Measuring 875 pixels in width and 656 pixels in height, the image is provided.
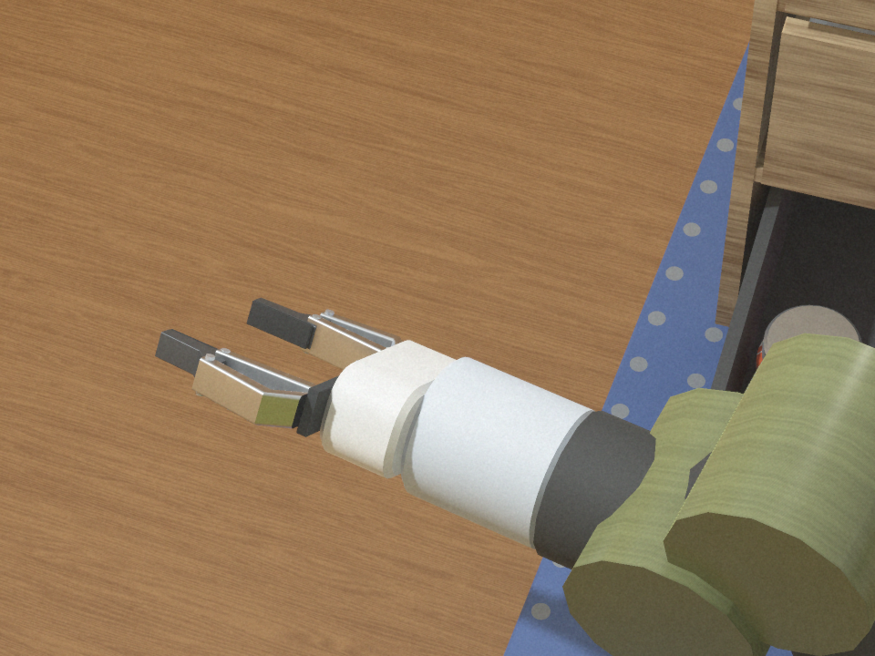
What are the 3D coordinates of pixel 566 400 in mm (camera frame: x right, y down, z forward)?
(60, 34, 1263)

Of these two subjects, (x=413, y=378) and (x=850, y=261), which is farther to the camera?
(x=850, y=261)

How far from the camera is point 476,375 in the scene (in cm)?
126.3

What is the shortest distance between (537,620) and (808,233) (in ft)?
1.05

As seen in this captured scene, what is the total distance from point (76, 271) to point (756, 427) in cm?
171.7

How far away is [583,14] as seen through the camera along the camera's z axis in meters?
2.99

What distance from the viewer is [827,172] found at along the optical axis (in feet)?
4.97

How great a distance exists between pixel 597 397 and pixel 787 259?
3.334ft

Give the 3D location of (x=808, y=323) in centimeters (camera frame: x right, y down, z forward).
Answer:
(21.0, -0.2, 153.3)

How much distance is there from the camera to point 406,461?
1.26 meters

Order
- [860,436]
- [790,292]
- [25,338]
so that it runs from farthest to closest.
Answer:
[25,338], [790,292], [860,436]

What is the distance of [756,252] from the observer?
61.49 inches

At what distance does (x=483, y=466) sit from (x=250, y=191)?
163.9 centimetres

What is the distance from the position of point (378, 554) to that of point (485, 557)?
0.10 m

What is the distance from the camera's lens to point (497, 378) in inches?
49.79

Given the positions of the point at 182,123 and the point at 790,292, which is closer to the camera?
the point at 790,292

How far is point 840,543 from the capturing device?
112.3cm

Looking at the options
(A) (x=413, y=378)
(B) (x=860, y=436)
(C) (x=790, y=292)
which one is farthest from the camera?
(C) (x=790, y=292)

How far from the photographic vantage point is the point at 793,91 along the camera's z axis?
1469 mm

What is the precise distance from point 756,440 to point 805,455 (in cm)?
2.3

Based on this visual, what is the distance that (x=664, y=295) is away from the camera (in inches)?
66.59

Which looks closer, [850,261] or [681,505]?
[681,505]

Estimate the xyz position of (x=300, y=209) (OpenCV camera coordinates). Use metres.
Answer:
(-0.144, -0.125, 2.840)
